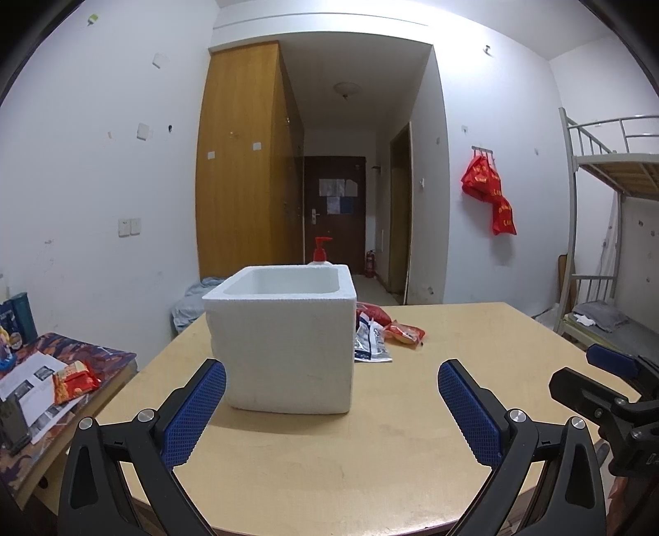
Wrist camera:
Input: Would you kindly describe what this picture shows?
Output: Two black grippers with blue textured pads reach over a light wooden table holding a white foam box and some snack packets, in a white-walled room with a tall wooden wardrobe, a dark door and a metal bunk bed.
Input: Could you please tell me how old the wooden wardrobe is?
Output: I can't tell the wardrobe's age from this photo.
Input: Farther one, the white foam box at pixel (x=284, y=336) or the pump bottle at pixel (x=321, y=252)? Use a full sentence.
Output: Between the white foam box at pixel (x=284, y=336) and the pump bottle at pixel (x=321, y=252), the more distant from the lens is the pump bottle.
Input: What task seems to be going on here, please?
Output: Robot grippers handling items on a table
